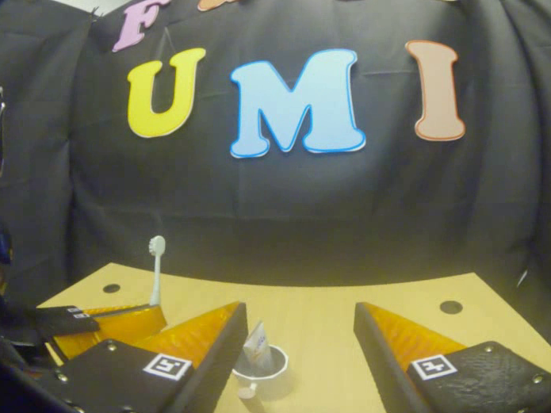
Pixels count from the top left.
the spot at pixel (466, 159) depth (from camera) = 47 centimeters
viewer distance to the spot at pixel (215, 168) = 65 centimeters
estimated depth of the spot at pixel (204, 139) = 64 centimeters
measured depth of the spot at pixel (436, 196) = 51 centimeters
